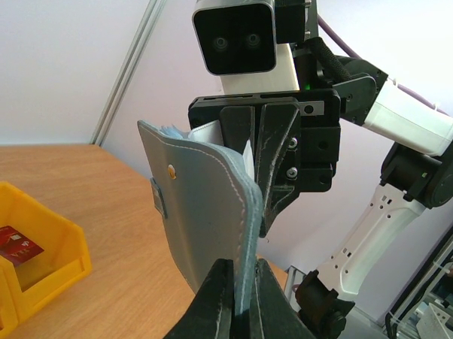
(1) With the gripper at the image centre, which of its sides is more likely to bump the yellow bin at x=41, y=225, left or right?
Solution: Left.
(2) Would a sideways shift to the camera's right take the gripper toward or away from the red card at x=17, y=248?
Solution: Away from.
